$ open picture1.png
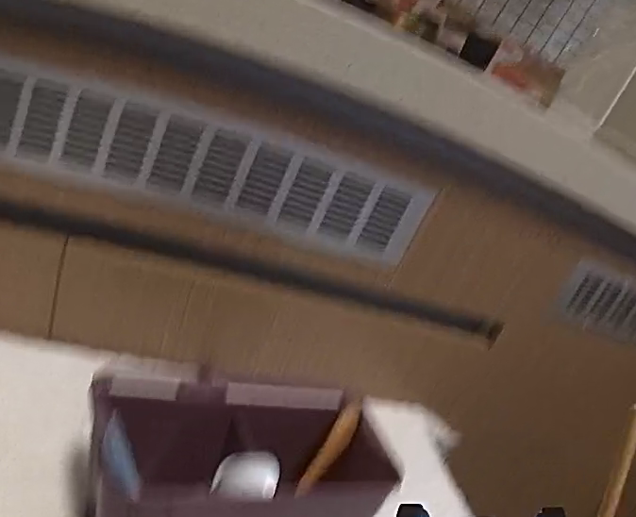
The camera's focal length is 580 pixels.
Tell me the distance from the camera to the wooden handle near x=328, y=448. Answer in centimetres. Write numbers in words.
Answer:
thirty-seven centimetres
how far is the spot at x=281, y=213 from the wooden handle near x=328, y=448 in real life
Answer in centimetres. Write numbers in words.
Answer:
twenty centimetres
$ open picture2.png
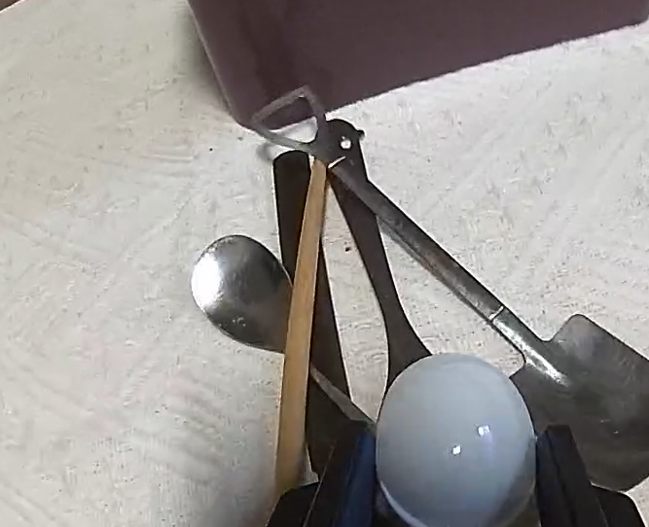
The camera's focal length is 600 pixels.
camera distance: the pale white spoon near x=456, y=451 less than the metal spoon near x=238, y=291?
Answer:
yes
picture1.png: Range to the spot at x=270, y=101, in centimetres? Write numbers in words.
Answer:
forty-four centimetres
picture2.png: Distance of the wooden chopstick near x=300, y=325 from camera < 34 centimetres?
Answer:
yes
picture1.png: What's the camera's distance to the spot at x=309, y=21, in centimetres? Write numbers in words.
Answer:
thirty-nine centimetres
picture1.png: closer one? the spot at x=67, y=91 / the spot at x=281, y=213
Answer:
the spot at x=67, y=91
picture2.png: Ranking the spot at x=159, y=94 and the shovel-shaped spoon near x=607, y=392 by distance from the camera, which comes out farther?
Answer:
the spot at x=159, y=94
